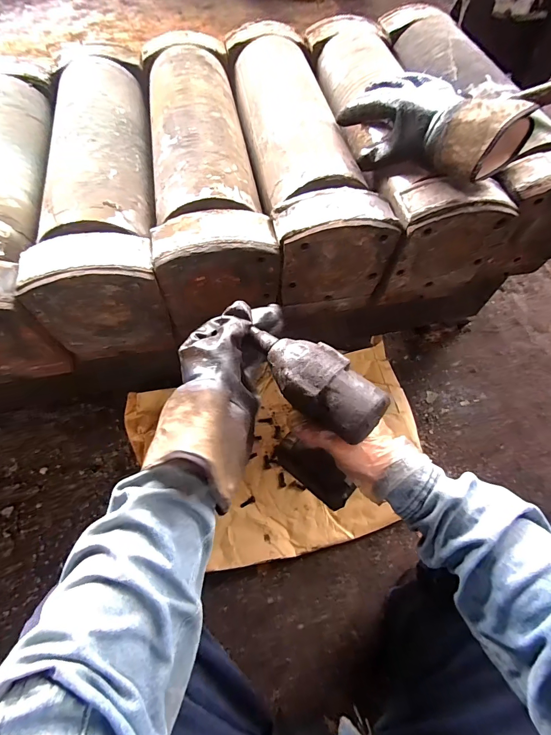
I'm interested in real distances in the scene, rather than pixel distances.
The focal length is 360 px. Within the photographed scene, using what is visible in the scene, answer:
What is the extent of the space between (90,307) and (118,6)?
249.6 cm

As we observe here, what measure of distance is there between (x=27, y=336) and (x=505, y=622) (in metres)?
0.597

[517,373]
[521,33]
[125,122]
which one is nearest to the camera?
[125,122]

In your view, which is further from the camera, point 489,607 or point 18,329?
point 18,329

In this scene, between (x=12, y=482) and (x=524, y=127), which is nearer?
(x=524, y=127)

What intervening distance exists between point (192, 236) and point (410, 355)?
702mm

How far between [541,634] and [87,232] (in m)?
0.615

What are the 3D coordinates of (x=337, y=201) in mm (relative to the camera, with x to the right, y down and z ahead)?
(81, -215, 465)

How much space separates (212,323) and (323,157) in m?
0.292

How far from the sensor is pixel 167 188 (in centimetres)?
49.5

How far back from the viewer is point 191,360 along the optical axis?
35.7 cm

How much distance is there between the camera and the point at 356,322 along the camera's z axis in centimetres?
111.6

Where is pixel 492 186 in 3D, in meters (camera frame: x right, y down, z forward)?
(0.300, -0.251, 0.496)

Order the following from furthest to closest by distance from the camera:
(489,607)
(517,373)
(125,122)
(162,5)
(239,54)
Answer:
(162,5)
(517,373)
(239,54)
(125,122)
(489,607)

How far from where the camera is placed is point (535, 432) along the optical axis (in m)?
0.875

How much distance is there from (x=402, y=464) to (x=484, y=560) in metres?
0.102

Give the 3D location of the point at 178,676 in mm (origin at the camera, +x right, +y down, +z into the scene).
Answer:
(-76, 240, 279)

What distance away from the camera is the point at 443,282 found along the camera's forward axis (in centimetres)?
57.6

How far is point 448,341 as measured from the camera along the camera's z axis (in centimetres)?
98.1

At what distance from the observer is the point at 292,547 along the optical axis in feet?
2.381

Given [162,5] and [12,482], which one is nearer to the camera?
[12,482]

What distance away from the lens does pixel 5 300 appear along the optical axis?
420 mm

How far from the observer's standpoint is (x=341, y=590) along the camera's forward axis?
2.330 feet
